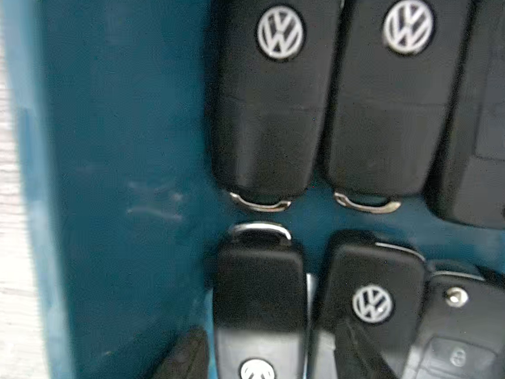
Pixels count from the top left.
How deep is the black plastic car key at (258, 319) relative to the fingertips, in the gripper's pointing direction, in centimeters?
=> 1.0
